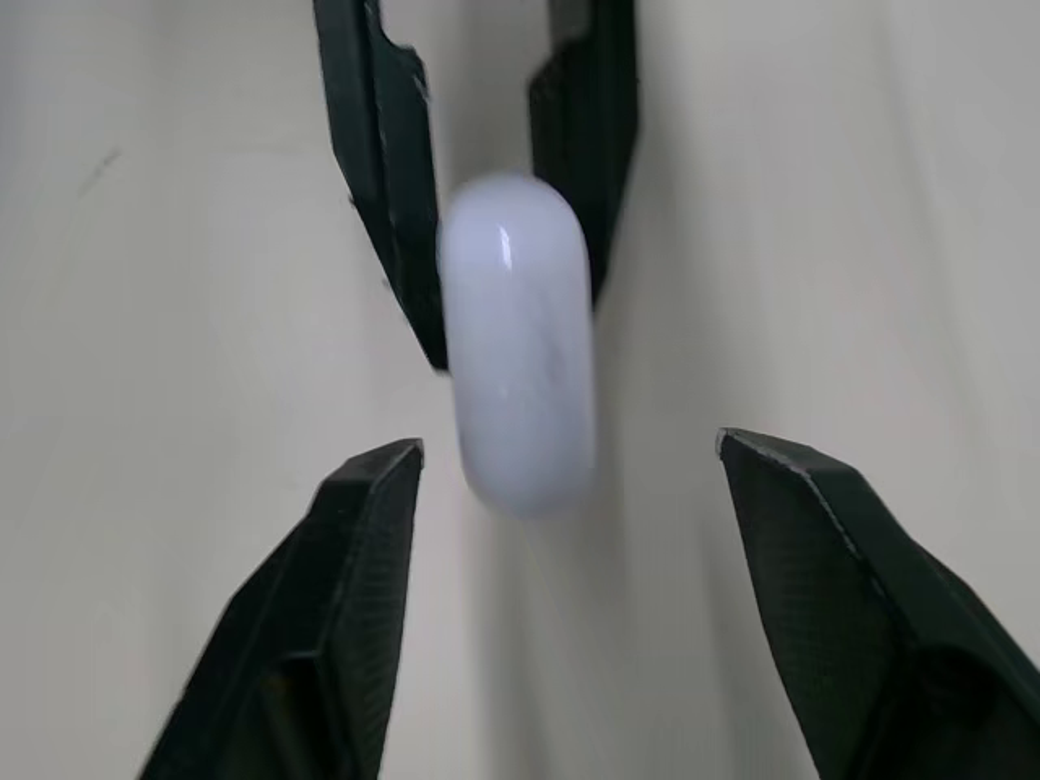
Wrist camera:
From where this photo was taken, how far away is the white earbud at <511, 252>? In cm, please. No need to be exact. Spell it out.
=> Eight centimetres.
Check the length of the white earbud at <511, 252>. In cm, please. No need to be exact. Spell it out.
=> Five centimetres.
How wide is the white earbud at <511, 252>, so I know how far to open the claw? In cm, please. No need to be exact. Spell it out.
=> Two centimetres.
